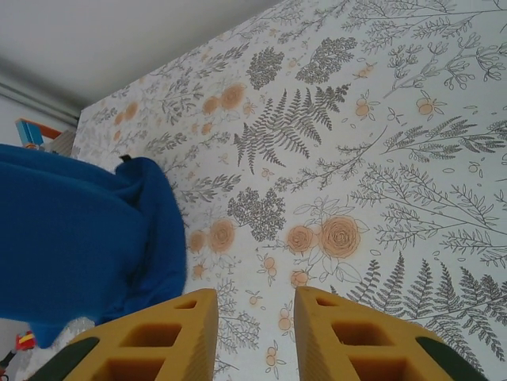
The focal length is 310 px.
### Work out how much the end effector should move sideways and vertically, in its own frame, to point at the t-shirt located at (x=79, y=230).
Move 19.5 cm to the left and 12.1 cm down.

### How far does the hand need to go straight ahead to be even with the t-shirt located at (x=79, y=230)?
About 22.0 cm, forward only.

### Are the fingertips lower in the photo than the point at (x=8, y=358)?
No.

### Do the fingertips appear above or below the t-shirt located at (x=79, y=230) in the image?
The fingertips appear below the t-shirt located at (x=79, y=230) in the image.

